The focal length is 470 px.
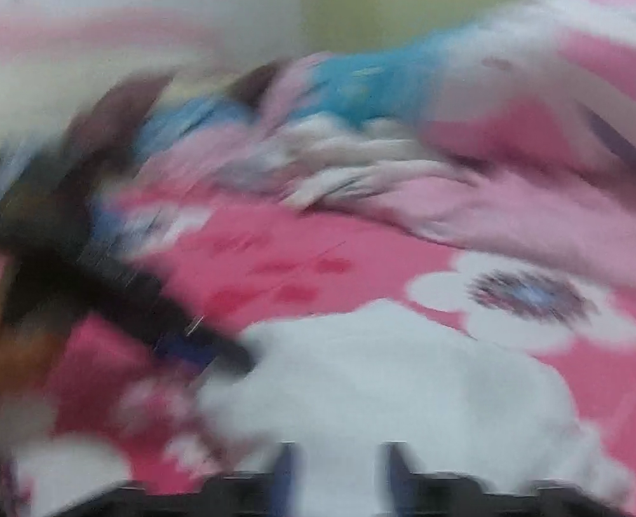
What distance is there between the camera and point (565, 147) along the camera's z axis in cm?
64.3

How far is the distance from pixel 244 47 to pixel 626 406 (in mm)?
1999

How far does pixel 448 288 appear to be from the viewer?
1.569 ft

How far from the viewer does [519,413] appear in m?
0.203

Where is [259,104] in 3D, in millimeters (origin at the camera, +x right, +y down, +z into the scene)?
(-181, -479, 1410)

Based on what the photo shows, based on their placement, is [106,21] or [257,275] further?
[106,21]

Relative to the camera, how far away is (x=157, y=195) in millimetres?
995

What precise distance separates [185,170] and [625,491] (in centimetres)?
106.0

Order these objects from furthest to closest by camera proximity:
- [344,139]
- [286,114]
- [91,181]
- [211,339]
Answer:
[286,114]
[91,181]
[344,139]
[211,339]

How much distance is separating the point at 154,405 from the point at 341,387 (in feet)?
0.479

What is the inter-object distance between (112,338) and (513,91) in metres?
0.636

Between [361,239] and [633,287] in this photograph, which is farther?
[361,239]

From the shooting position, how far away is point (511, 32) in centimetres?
65.1

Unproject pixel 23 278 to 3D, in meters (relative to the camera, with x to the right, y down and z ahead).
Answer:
(-0.169, 0.004, 0.235)

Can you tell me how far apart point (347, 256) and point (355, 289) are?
10.5 centimetres

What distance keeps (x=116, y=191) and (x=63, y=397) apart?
2.902 feet

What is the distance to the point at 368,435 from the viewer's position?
0.193 meters

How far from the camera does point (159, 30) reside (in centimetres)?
148.4

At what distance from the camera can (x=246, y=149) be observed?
118.8 cm

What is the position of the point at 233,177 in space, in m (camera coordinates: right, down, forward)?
(-0.169, -0.167, 0.942)

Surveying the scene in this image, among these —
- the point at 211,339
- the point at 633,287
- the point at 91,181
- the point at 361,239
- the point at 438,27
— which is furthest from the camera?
the point at 438,27

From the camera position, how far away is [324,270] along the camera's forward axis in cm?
54.3

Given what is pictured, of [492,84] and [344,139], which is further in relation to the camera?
[344,139]
